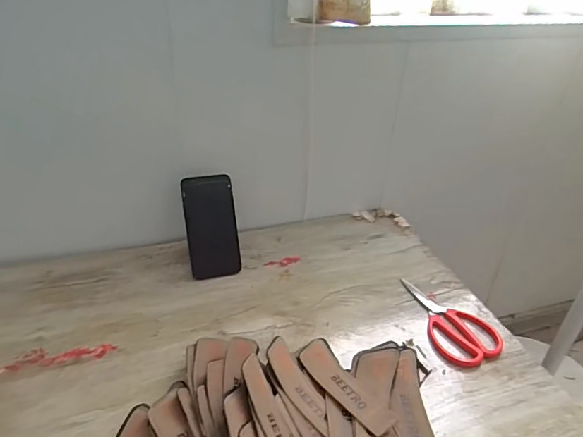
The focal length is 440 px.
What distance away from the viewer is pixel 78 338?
0.624 meters

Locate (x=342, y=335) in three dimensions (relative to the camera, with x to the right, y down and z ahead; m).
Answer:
(0.074, 0.171, 0.643)

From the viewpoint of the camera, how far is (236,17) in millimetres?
673

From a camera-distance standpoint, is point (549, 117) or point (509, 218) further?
point (509, 218)

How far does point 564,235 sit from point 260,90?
1.021m

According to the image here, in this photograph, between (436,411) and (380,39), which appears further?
(380,39)

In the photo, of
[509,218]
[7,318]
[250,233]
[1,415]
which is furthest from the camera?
[509,218]

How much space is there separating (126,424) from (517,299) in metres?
1.192

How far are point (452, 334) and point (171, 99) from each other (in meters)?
0.563

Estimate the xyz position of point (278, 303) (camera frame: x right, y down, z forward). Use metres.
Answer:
(-0.021, 0.135, 0.703)

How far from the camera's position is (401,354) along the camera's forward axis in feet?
1.942

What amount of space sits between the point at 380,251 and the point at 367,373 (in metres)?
0.306

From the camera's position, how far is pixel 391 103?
2.797 ft

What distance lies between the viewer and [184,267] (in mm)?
765

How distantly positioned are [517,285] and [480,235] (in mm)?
251

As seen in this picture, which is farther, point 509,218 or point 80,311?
point 509,218

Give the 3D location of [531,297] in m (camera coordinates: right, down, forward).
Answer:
(0.717, 0.235, 1.316)

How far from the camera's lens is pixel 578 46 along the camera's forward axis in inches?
36.18

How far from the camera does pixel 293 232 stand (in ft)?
2.844

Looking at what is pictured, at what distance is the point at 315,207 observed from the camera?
2.965 ft

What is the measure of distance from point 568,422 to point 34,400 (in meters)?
0.653

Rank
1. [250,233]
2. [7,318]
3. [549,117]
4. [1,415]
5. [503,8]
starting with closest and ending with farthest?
[1,415]
[7,318]
[250,233]
[503,8]
[549,117]

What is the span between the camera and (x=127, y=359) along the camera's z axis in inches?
23.54
